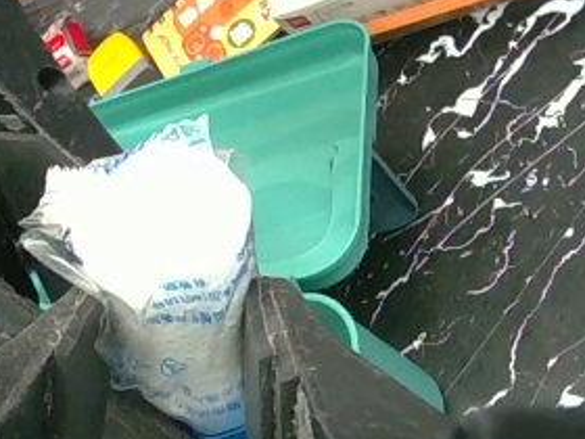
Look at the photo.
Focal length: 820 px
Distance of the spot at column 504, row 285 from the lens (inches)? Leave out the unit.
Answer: 16.8
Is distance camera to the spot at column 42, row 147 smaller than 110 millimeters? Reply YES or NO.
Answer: NO.
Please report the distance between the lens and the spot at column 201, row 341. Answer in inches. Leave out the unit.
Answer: 5.3
